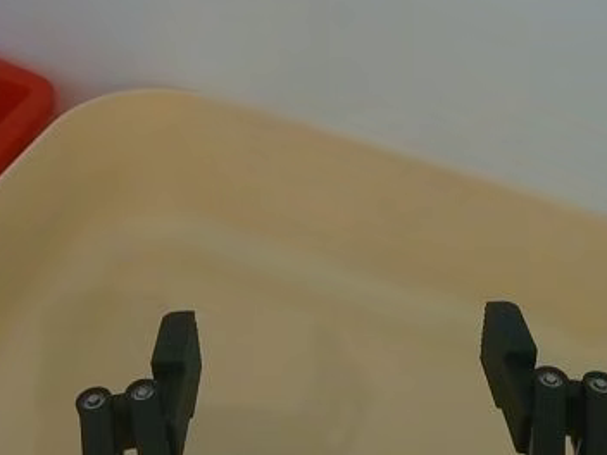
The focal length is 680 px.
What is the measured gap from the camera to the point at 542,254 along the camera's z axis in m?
0.30

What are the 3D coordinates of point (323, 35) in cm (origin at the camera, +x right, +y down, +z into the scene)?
(0.8, -7.7, 26.5)

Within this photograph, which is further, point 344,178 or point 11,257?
point 344,178

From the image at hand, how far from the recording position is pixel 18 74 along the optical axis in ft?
0.94

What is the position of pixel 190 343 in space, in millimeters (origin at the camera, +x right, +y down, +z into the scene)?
(-27, 28, 165)

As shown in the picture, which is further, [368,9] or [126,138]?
[126,138]

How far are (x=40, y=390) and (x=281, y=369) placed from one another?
0.10 metres

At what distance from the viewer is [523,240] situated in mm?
302

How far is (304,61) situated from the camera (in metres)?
0.28

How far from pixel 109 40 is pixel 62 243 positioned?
90mm

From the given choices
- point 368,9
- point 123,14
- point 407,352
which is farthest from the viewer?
point 407,352

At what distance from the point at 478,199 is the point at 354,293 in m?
0.07

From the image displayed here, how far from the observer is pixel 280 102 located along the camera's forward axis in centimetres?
29.1

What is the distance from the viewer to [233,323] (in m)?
0.30

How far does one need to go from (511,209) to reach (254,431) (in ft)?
0.47

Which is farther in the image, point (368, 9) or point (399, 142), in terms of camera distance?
point (399, 142)

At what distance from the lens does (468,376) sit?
0.31 metres

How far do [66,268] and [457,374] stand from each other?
0.18 meters

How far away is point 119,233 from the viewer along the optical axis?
0.32 m

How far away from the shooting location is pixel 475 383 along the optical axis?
1.012ft

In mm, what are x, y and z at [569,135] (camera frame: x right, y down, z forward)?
(107, -37, 268)

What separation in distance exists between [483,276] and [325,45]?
13.2 cm

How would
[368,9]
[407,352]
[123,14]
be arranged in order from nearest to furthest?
[368,9] → [123,14] → [407,352]
